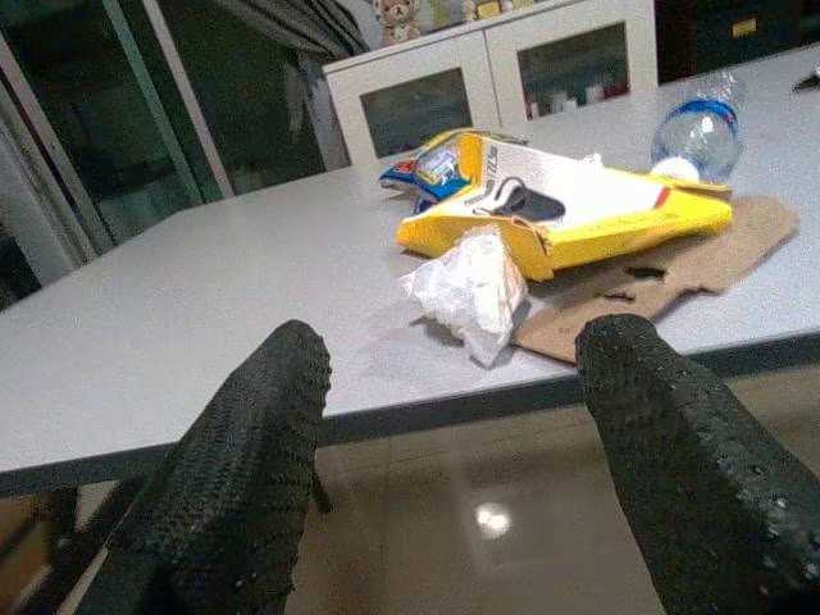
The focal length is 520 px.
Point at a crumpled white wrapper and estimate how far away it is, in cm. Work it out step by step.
Position in the image: (470, 286)
Edges: (441, 325), (519, 273)
Apparent size = √((519 − 441)² + (325 − 273)²) = 94 px
True size ≈ 4.6 cm
Distance from the camera = focal length × true size / apparent size = 520 × 4.6 / 94 = 25.4 cm
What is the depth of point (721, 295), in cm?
23.9
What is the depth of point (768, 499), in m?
0.056
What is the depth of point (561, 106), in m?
1.196
